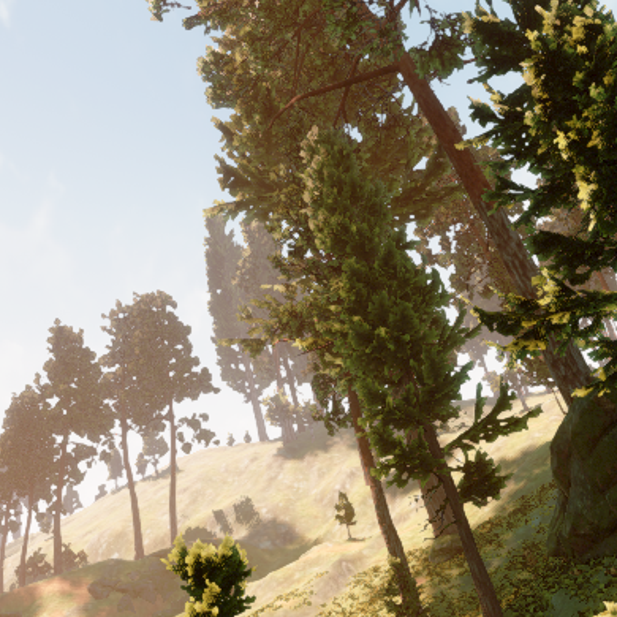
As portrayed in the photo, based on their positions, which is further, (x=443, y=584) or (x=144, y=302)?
(x=144, y=302)

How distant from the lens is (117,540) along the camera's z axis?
73596mm

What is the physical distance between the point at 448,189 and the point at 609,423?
21401 millimetres

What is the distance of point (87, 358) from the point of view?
66962 mm

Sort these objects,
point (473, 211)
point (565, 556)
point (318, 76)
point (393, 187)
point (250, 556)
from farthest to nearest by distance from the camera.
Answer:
1. point (250, 556)
2. point (473, 211)
3. point (318, 76)
4. point (393, 187)
5. point (565, 556)

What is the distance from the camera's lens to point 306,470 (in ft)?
261

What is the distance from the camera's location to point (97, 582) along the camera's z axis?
52.9 meters

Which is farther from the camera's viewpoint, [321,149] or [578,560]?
[321,149]

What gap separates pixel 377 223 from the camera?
24710 mm

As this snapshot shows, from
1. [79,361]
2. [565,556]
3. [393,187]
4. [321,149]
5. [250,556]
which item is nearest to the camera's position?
[565,556]

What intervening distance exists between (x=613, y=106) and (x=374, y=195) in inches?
610

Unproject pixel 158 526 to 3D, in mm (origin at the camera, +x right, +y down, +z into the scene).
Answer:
(-21499, 31289, 74998)

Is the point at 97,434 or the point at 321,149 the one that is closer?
the point at 321,149

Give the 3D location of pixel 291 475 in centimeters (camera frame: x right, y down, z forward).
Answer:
(-241, 2537, 7863)

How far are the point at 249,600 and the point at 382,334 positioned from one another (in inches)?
504

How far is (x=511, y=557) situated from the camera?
2716cm

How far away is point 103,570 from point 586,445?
53241 mm

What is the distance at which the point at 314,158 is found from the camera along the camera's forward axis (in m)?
26.4

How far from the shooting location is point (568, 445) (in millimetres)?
20711

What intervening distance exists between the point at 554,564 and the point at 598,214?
678 inches

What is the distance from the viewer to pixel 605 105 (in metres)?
10.4

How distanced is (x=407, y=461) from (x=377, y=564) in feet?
64.3

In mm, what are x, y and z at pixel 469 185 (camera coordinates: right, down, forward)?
(8498, -6507, 26268)
